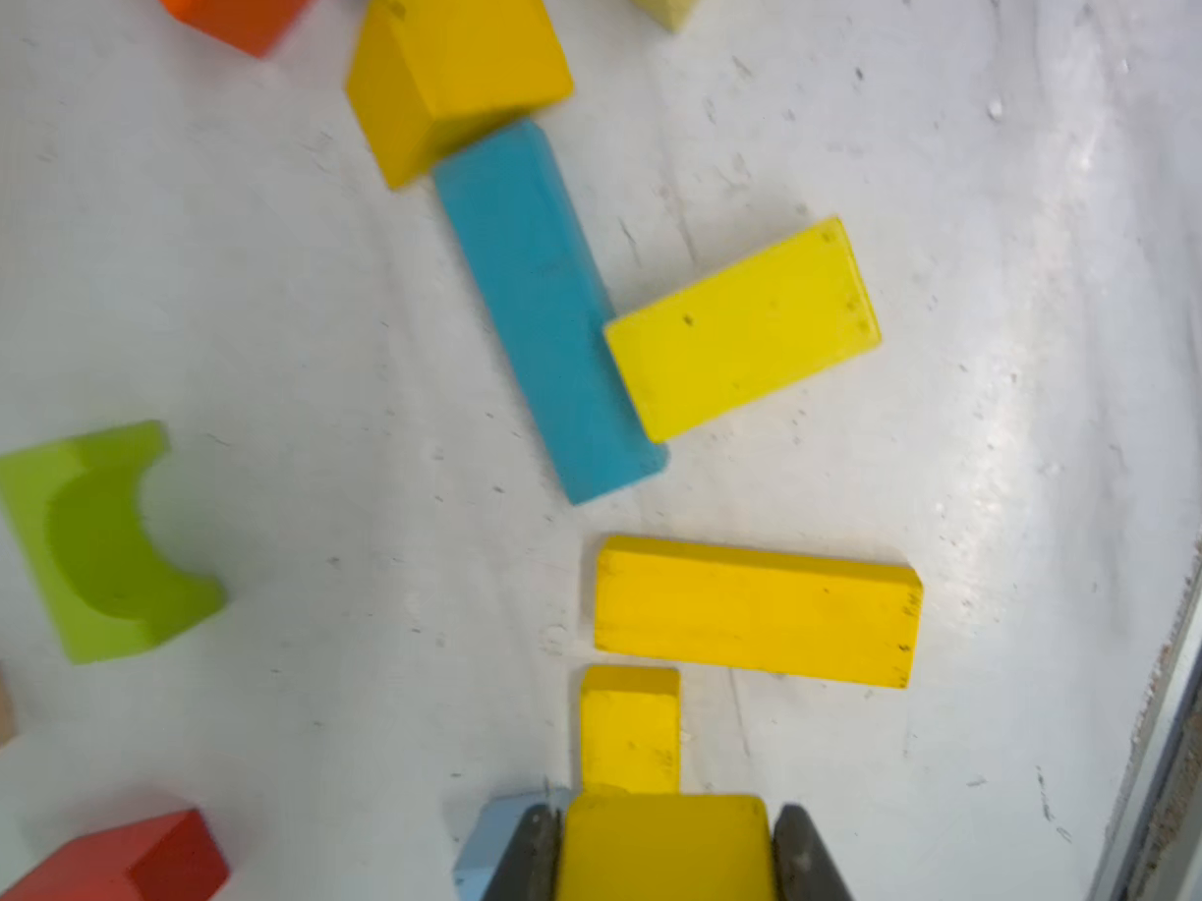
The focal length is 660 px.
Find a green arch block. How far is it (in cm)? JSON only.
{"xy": [103, 543], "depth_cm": 19.5}
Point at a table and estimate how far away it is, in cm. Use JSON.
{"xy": [1040, 207], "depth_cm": 16.7}
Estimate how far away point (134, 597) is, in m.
0.19
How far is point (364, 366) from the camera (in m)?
0.19
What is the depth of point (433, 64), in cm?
14.8
